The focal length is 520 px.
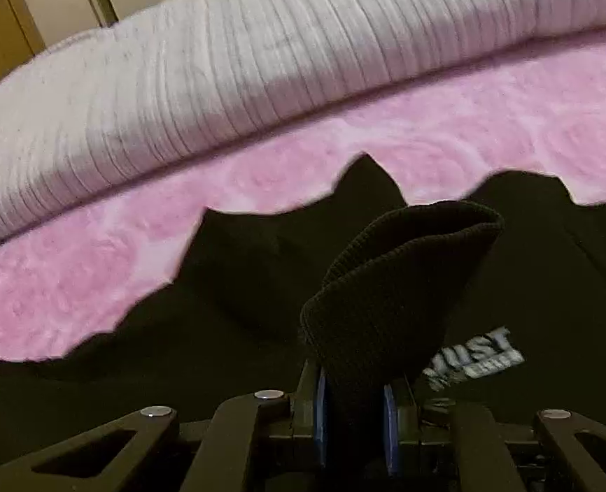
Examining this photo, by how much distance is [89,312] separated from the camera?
427 mm

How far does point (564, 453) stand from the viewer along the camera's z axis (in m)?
0.069

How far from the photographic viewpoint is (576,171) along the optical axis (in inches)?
14.39

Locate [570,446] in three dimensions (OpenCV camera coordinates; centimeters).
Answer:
(4.2, 3.2, 7.1)

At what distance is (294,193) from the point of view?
0.456 metres

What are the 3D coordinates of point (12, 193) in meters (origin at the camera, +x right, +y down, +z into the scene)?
(-0.332, -0.061, 0.531)

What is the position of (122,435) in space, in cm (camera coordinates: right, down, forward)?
(-3.1, 3.2, 8.2)

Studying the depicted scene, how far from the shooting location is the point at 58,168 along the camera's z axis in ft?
1.726

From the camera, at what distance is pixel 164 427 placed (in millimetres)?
85

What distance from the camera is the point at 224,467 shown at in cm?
7.2

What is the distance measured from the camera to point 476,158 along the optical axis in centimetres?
41.1

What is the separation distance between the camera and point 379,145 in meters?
0.469
